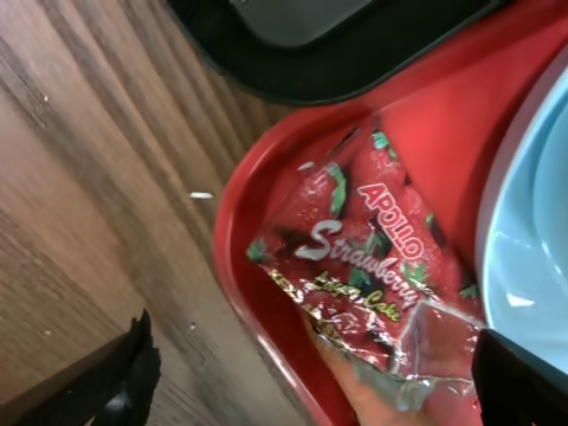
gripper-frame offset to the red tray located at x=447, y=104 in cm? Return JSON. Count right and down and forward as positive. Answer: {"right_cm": 4.5, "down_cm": -4.9, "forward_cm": 6.0}
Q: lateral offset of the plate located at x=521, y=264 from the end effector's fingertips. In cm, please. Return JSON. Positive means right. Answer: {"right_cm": 8.1}
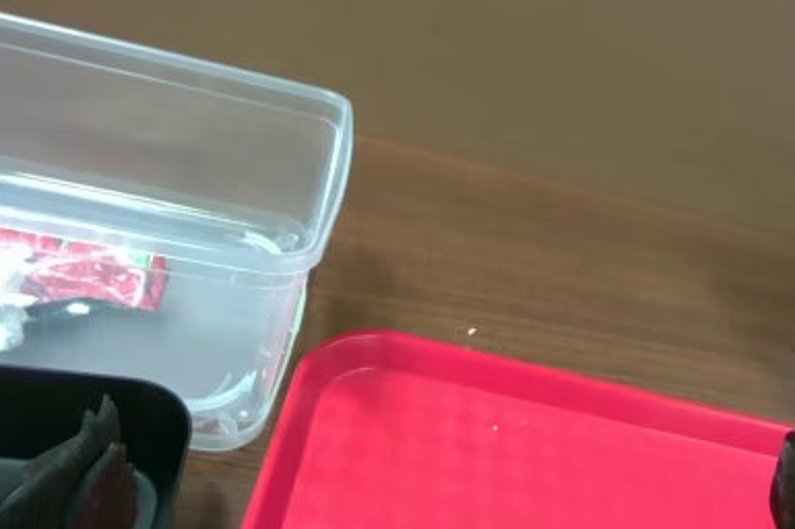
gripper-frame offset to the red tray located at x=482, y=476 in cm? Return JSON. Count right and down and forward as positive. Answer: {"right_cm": 1.4, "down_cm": 16.9, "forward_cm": 16.0}
